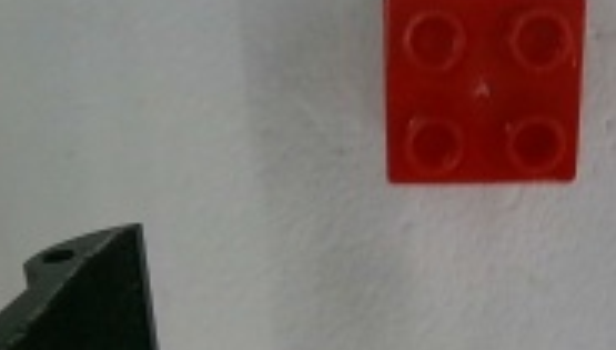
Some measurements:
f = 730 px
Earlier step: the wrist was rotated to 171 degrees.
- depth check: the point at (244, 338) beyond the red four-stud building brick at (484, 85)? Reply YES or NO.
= YES
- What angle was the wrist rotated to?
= 171 degrees
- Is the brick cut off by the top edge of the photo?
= Yes, the brick runs out of view at the top edge.
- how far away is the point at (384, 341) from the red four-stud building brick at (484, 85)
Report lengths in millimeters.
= 79
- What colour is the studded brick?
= The studded brick is red.
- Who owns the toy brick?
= I can't tell from the photo who owns it.
